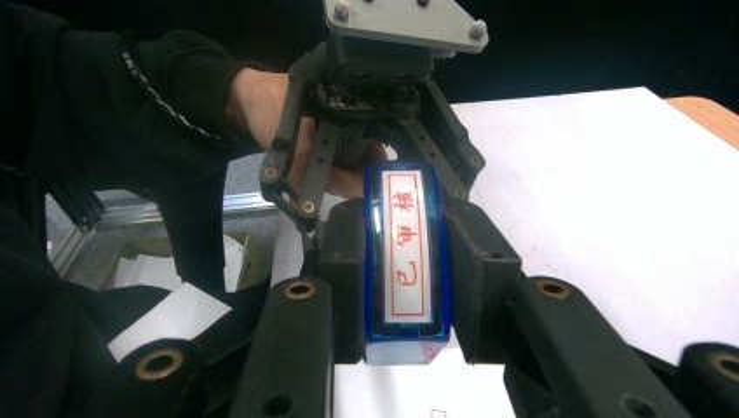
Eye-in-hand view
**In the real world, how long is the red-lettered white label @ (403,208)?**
About 0.036 meters.

